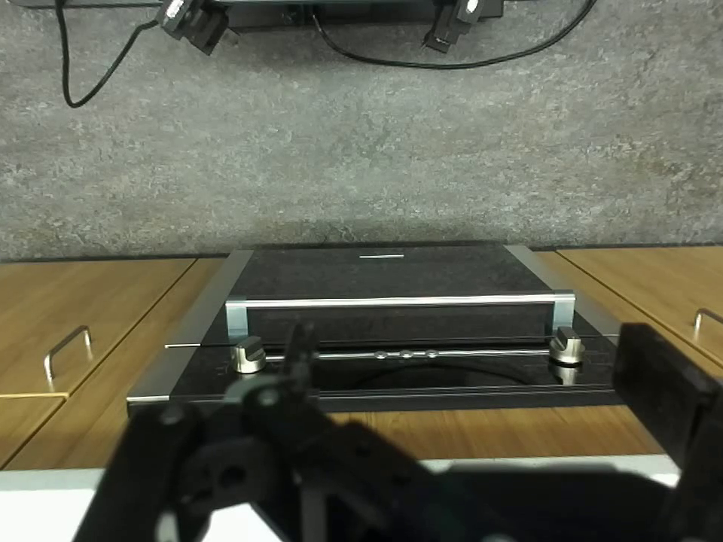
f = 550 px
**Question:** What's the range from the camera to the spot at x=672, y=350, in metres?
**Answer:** 0.137

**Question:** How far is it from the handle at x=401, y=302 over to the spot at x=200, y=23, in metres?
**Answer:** 0.647

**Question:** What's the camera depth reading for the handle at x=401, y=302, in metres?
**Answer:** 0.718

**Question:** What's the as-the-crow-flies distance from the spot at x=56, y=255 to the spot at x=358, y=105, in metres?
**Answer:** 0.807

